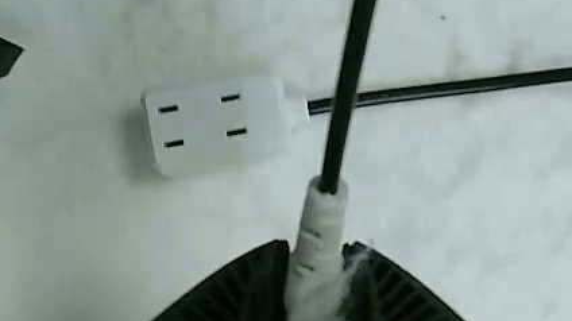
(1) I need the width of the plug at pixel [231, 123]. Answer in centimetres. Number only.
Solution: 3.2
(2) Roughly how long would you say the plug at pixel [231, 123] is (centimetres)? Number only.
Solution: 5.9
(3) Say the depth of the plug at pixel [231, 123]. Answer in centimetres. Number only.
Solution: 22.7
